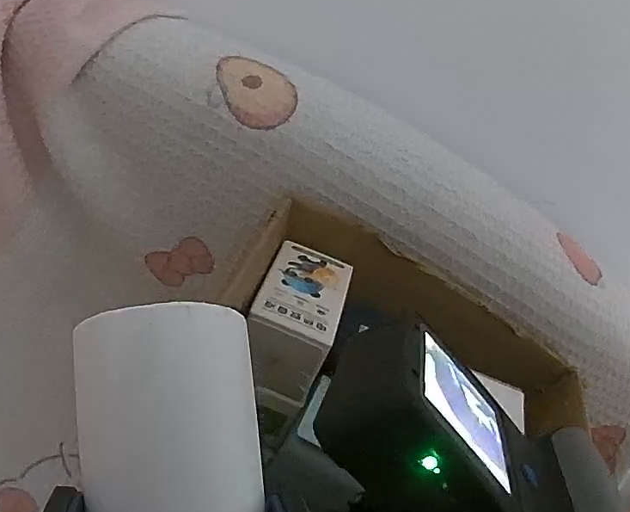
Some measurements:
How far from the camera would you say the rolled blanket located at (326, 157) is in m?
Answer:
0.325
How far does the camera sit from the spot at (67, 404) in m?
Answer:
0.335
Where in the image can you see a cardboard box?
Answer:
(461, 301)
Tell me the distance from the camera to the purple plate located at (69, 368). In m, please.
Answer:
Not found.
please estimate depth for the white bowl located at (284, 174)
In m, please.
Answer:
White bowl not visible.
